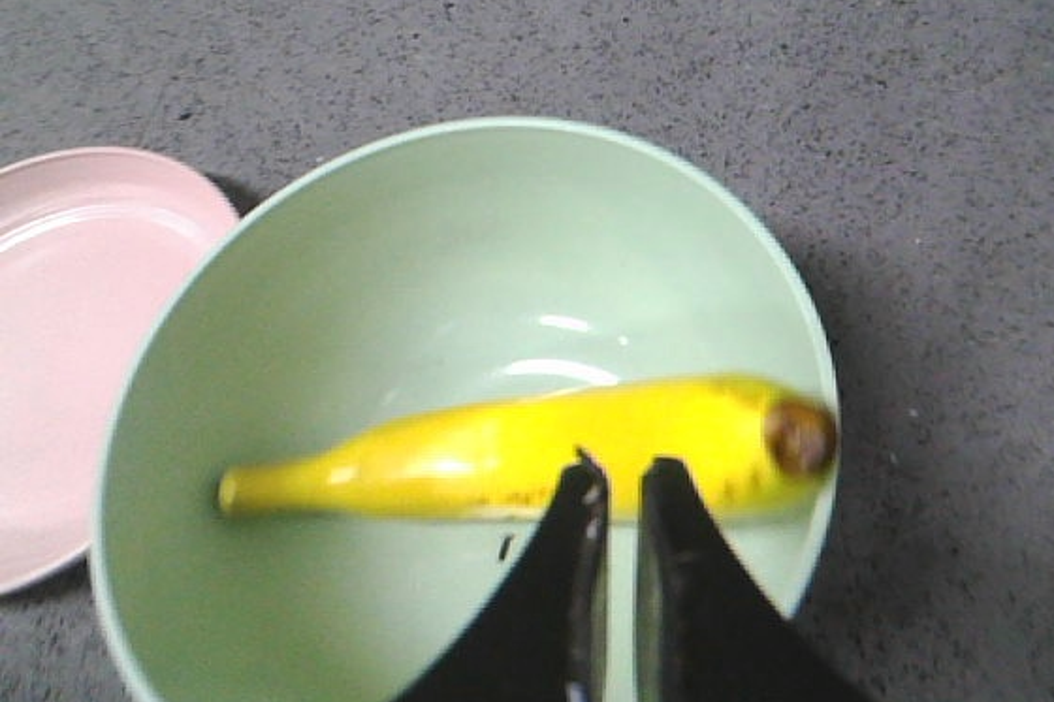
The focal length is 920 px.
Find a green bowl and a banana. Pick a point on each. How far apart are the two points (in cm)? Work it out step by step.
Green bowl: at (486, 258), depth ≈ 32.3 cm
Banana: at (755, 443), depth ≈ 20.6 cm
Gap across the image ≈ 8.7 cm
Depth gap = 32.3 - 20.6 = 11.7 cm
Straight-line distance = sqrt(gap across the image^2 + depth gap^2) = sqrt(8.7^2 + 11.7^2) = 14.6 cm
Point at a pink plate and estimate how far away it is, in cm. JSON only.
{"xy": [106, 226], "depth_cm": 40.6}
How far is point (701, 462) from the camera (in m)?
0.216
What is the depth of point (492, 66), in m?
0.432
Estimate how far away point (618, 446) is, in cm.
23.7
